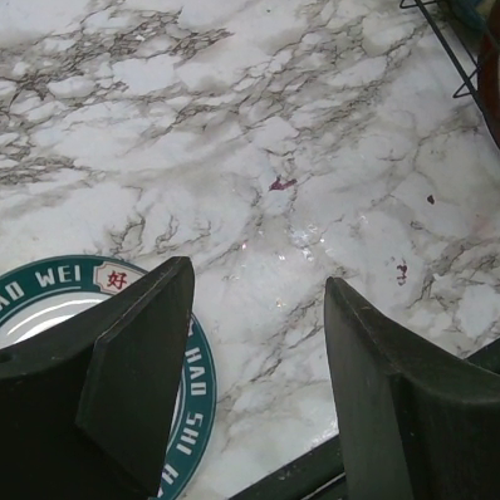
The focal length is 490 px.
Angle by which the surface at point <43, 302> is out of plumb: 51°
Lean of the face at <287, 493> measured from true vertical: 88°
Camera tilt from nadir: 19°
